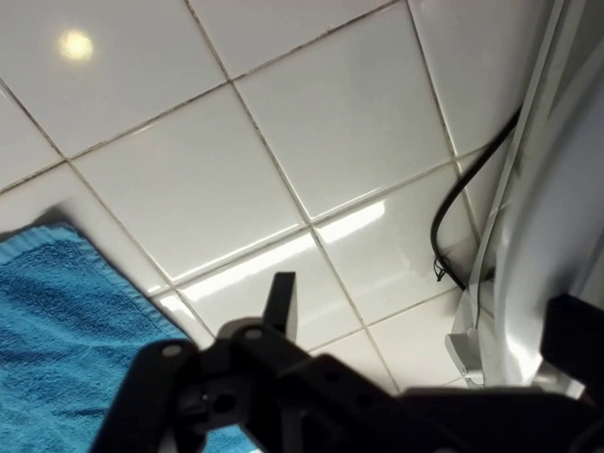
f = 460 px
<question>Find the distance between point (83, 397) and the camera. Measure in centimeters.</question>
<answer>39.1</answer>
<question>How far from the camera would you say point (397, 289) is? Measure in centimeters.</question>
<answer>37.7</answer>
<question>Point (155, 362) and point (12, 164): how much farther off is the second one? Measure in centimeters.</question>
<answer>19.0</answer>
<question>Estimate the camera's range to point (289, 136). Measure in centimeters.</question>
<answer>30.1</answer>
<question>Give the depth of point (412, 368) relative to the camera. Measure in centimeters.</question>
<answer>43.0</answer>
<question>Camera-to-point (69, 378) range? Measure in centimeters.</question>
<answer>38.0</answer>
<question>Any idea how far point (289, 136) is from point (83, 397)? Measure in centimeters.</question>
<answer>27.6</answer>
